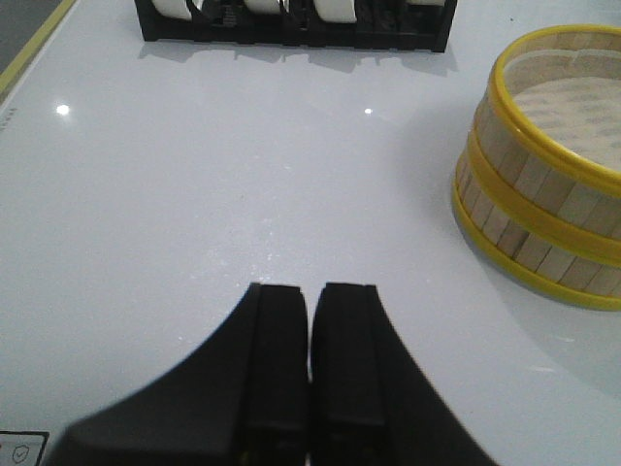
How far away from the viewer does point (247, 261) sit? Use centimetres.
About 40.4 cm from the camera.
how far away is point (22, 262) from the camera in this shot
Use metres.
Estimated at 0.396 m.
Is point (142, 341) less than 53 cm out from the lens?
Yes
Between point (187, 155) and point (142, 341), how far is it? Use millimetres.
Straight line: 205 mm.
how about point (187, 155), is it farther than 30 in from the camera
No
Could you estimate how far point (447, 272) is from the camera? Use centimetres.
Its depth is about 40.2 cm.
